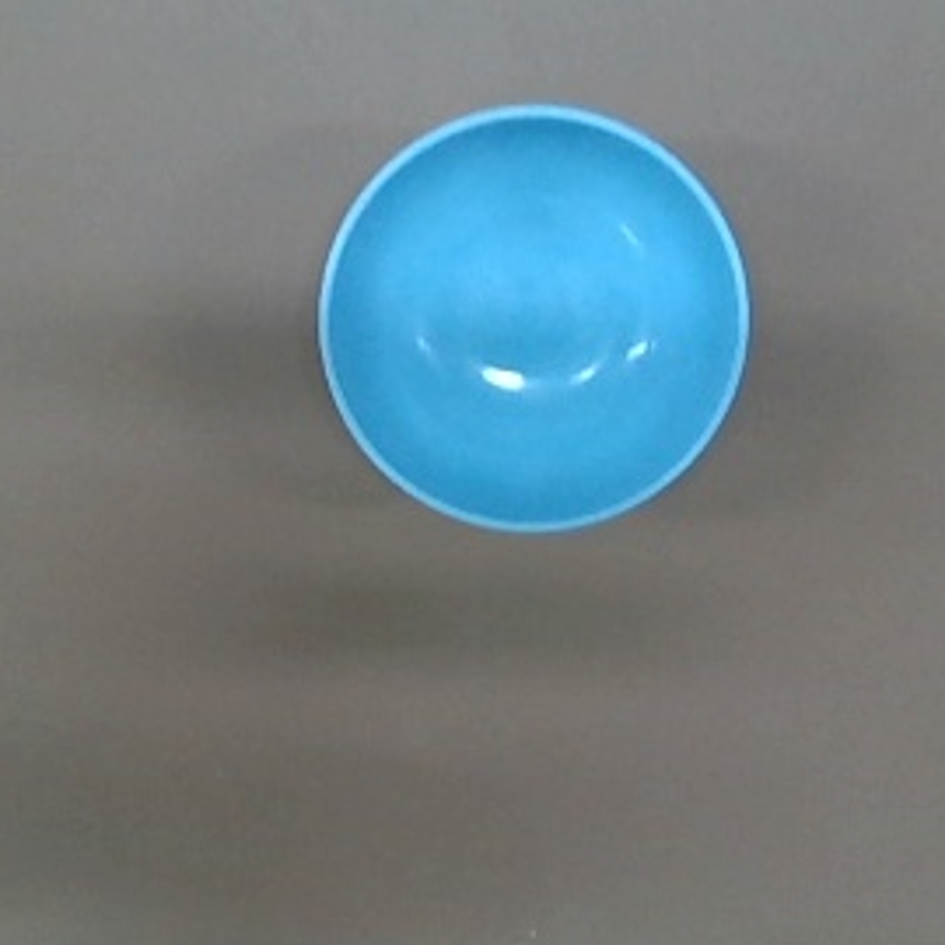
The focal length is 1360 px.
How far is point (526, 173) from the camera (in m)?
0.439
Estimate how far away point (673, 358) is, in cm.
45.3
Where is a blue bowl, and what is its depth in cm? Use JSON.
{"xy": [533, 288], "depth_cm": 45.9}
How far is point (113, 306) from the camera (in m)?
0.473
